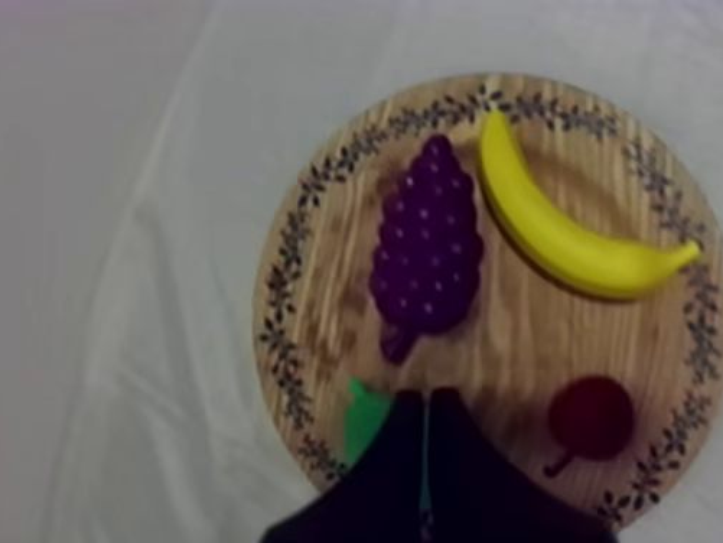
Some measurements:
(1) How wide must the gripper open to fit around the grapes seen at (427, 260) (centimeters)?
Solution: Maybe 6.5 centimeters.
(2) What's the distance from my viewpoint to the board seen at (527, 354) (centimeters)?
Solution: 35.0 centimeters.
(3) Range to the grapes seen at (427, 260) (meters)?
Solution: Roughly 0.336 meters from the viewpoint.
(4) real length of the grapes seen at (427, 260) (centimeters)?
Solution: Estimated 13.2 centimeters.
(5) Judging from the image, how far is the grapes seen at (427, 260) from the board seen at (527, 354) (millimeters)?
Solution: Approximately 88 millimeters.
